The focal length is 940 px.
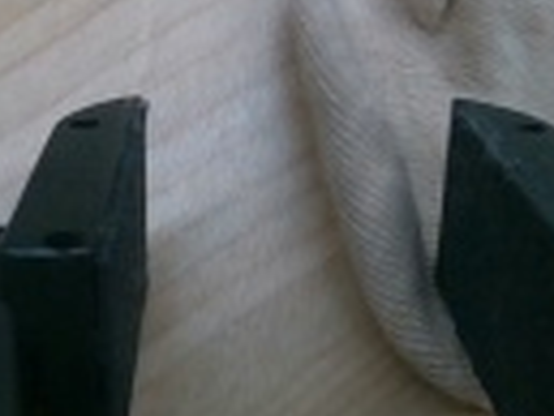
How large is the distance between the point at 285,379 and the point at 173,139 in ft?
0.111

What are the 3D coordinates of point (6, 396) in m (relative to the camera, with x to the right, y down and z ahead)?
(-0.018, 0.012, 0.062)

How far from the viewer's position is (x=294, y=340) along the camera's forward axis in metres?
0.112

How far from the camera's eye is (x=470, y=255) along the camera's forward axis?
9.0 cm

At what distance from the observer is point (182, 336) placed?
0.112 metres

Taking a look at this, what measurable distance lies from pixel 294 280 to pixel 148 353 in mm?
20

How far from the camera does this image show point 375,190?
10.8cm

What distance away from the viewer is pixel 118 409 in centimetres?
8.0

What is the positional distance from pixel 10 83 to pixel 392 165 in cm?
5.3

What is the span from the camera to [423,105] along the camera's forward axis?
10.7cm

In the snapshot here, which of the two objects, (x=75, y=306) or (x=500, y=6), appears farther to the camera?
(x=500, y=6)

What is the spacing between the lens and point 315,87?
0.118 metres

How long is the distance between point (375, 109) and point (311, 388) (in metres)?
0.033

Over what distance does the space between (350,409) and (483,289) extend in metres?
0.029

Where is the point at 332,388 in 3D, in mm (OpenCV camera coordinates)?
(6, 21, 111)

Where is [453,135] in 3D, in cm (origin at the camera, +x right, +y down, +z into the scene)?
(1.7, -0.7, 9.5)

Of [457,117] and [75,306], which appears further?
[457,117]

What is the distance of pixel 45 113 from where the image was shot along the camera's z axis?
0.121 m

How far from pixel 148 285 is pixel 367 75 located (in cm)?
3.6

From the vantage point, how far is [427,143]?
105 mm
